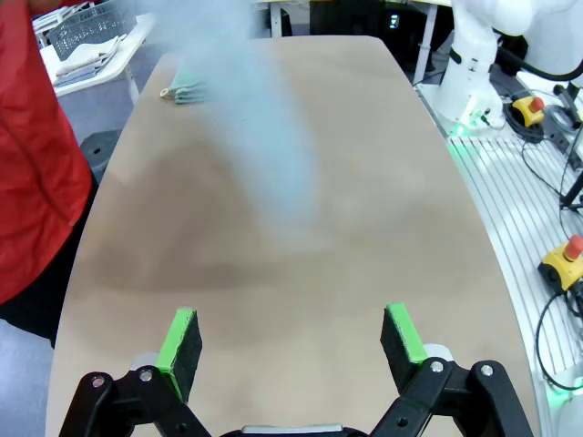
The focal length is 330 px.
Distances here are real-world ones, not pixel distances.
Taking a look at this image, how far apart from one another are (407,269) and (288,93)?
0.416 meters

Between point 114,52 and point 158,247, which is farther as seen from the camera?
point 114,52

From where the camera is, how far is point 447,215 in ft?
1.434

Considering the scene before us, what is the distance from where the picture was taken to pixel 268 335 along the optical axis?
0.351 metres

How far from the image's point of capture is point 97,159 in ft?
3.993

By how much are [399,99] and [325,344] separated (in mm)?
496

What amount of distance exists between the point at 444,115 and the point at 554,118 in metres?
0.400

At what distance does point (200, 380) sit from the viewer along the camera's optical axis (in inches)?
12.65

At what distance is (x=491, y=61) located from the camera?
617 mm

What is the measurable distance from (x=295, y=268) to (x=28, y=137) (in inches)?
15.79

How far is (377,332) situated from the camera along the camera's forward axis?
34.7cm

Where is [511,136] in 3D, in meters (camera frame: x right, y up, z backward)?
(0.614, 0.247, -0.752)

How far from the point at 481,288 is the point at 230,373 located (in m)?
0.321

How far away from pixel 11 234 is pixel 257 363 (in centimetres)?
37.3

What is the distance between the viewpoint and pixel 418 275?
38.5 cm

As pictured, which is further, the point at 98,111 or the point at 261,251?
the point at 98,111

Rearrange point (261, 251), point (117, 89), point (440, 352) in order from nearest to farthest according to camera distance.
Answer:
point (440, 352) < point (261, 251) < point (117, 89)

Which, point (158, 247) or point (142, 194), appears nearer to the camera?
point (158, 247)

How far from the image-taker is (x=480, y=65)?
2.039 ft

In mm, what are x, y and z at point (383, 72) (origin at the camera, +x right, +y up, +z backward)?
(210, 344, -670)

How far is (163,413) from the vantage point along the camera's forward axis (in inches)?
2.90

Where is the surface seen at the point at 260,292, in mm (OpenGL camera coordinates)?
(-36, -80, -382)

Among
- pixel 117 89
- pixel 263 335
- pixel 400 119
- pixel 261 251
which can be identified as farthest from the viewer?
pixel 117 89
